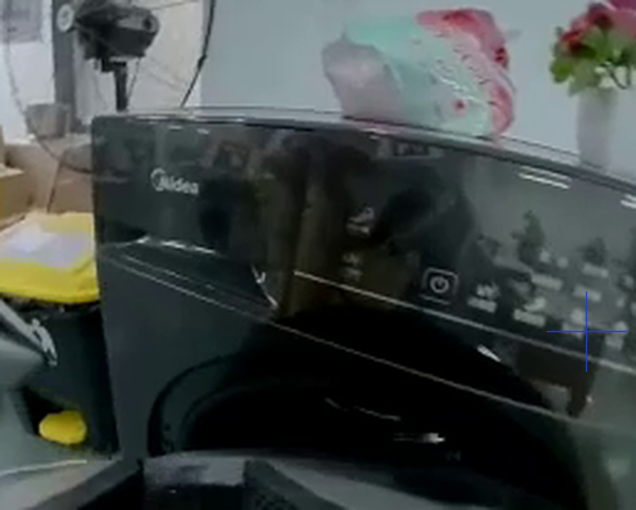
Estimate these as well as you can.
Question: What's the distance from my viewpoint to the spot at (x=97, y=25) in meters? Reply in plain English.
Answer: Depth: 0.711 m.

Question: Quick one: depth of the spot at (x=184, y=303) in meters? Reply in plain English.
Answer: It's roughly 0.294 m from the lens.

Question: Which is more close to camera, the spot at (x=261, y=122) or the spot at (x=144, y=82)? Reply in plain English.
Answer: It looks like the spot at (x=261, y=122) is nearer.

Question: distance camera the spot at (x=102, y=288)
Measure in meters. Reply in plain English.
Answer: Approximately 0.332 m.

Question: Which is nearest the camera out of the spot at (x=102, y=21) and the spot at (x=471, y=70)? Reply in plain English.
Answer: That would be the spot at (x=471, y=70).

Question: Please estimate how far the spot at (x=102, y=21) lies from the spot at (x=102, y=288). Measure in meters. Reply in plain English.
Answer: I get 0.759 m.

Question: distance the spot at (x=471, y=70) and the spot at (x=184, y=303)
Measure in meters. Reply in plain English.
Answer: approx 0.321 m

